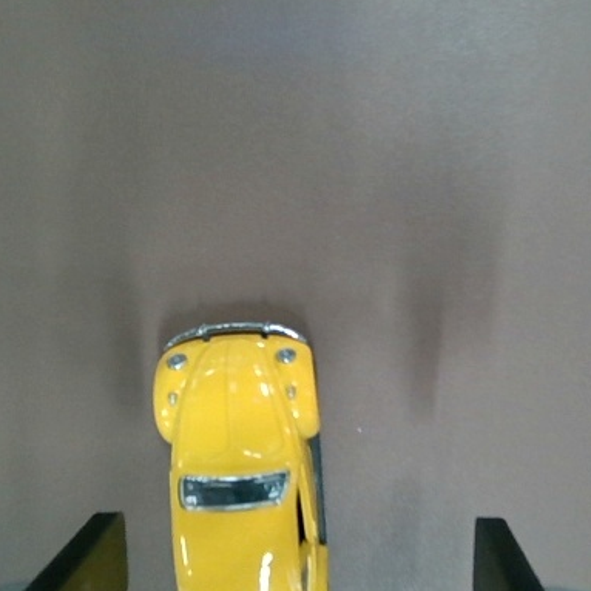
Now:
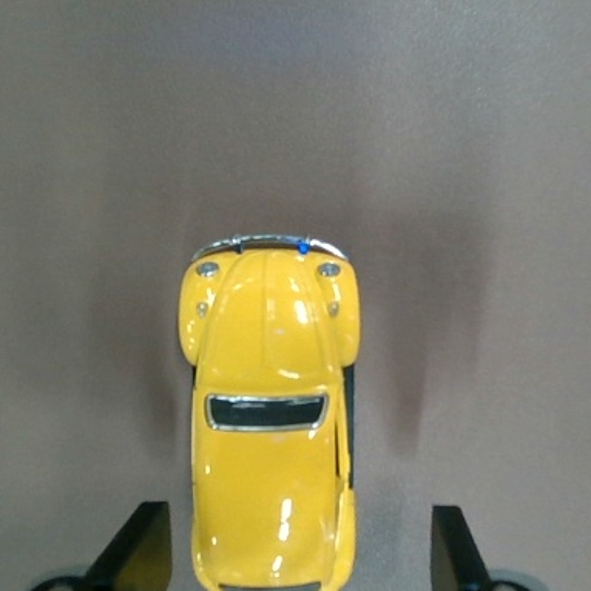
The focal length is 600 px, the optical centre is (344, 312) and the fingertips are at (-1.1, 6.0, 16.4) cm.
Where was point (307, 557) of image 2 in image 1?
out of view
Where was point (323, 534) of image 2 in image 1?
out of view
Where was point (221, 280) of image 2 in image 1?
[189, 370]
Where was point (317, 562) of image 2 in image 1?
out of view
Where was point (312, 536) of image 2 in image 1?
out of view
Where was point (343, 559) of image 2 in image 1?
out of view
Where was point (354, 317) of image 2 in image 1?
[311, 393]
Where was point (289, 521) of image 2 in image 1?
[260, 586]
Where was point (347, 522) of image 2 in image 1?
[318, 577]
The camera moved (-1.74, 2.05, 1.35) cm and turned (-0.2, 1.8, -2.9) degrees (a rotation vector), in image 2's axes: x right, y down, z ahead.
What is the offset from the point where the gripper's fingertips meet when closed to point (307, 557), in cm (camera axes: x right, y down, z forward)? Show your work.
Match in image 1: out of view, so can't triangulate
Estimated depth ~ 14.6 cm
Right of the camera = (x - centre x) * depth / focal length = (307 - 344) * 14.6 / 600 = -0.9 cm
Down from the camera = (y - centre y) * depth / focal length = (557 - 312) * 14.6 / 600 = 6.0 cm
From the fingertips = (right, down, depth) - fingertips = (-0.9, 6.0, 14.6) - (-1.1, 6.0, 16.4) = (0.2, 0.0, -1.8) cm
Would closing now pinch that exact spot? yes
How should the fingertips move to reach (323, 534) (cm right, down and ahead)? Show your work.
Match in image 1: out of view, so can't triangulate
Estimated depth ~ 14.6 cm
Right of the camera = (x - centre x) * depth / focal length = (323 - 344) * 14.6 / 600 = -0.5 cm
Down from the camera = (y - centre y) * depth / focal length = (534 - 312) * 14.6 / 600 = 5.4 cm
From the fingertips = (right, down, depth) - fingertips = (-0.5, 5.4, 14.6) - (-1.1, 6.0, 16.4) = (0.6, -0.6, -1.8) cm
Would closing now pinch that exact spot? yes
